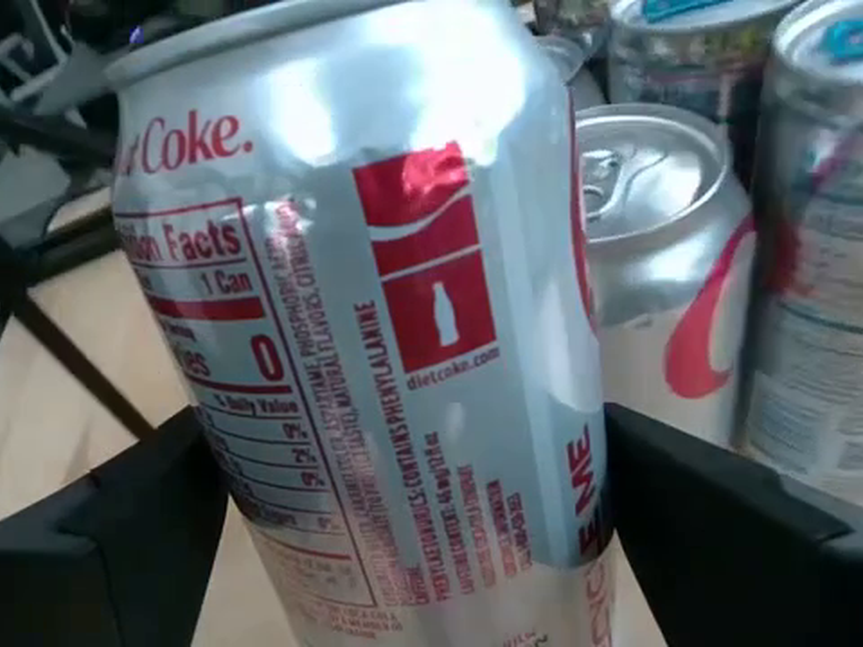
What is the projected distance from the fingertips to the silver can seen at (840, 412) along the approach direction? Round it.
4 centimetres
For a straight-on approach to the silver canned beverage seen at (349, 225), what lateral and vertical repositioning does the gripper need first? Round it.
left: 1 centimetre / up: 4 centimetres
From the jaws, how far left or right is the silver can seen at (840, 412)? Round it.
right: 11 centimetres
